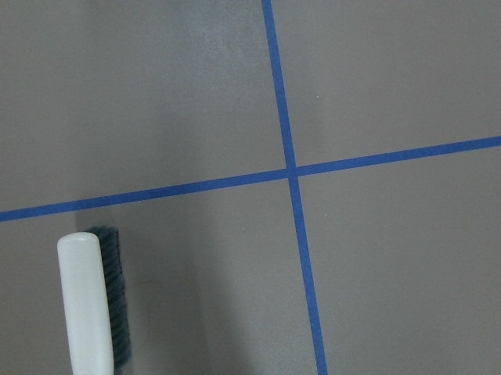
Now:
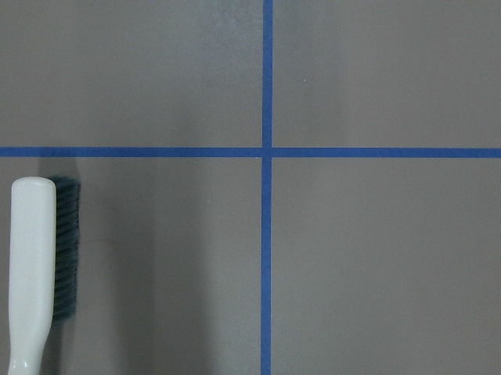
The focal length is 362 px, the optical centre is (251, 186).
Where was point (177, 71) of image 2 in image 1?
[193, 108]
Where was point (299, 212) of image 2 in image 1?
[333, 226]
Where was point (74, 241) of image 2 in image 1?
[121, 287]
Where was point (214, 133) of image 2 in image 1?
[239, 162]
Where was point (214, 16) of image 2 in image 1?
[221, 49]
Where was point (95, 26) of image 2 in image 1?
[109, 77]
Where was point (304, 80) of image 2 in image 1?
[317, 96]
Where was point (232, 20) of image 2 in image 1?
[239, 51]
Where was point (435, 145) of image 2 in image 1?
[456, 140]
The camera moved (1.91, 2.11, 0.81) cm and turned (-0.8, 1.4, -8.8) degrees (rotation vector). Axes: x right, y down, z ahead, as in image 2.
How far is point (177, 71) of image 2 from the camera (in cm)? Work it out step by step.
Same point in image 1: (193, 108)
Lens distortion: small
Without the rotation = (193, 108) rotated by (0.8, -1.4, 8.8) degrees = (197, 94)
Disparity in y = 94 - 71 = 23 px
Pixels from centre = 94 - 186 = -92 px
Depth = (focal length * move down - pixels from centre * move ahead) / disparity = (362 * 2.11 - (-92) * 0.81) / 23 = (763.82 - (-74.52)) / 23 = 838.34 / 23 = 36.4 cm
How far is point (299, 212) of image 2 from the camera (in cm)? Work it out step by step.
Same point in image 1: (333, 226)
Lens distortion: small
Without the rotation = (333, 226) rotated by (0.8, -1.4, 8.8) degrees = (317, 232)
Disparity in y = 232 - 212 = 20 px
Pixels from centre = 232 - 186 = 46 px
Depth = (focal length * move down - pixels from centre * move ahead) / disparity = (362 * 2.11 - 46 * 0.81) / 20 = (763.82 - 37.26) / 20 = 726.56 / 20 = 36.3 cm
